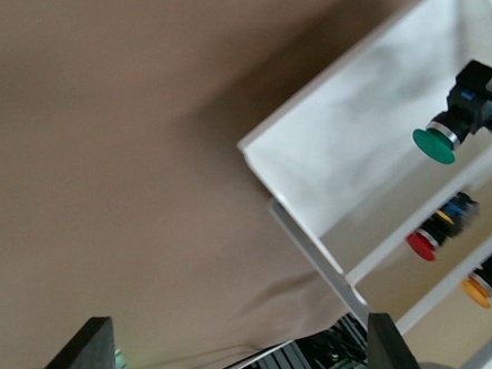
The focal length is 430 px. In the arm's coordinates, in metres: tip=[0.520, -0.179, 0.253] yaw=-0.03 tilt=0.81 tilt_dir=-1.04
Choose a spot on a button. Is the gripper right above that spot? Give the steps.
Button: at (440, 139)
Going straight down, the gripper lands at: (89, 43)
Gap right in the image: about 0.253 m
Gap up in the image: about -0.095 m
Image right, in the arm's axes = (cos(yaw), sin(yaw)) = (cos(-0.03), sin(-0.03)) = (1.000, -0.030)
Image up, in the arm's axes = (-sin(yaw), cos(yaw)) = (0.030, 1.000)
Move = gap right * image right + gap up * image up = 0.253 * (1.000, -0.030) + (-0.095) * (0.030, 1.000) = (0.250, -0.103) m
Goal = tip + move = (0.520, -0.179) + (0.250, -0.103) = (0.770, -0.282) m
Length of the move = sqrt(0.250^2 + (-0.103)^2) = 0.270 m
Lined up (within 0.02 m)? 0.270 >= 0.02, so no
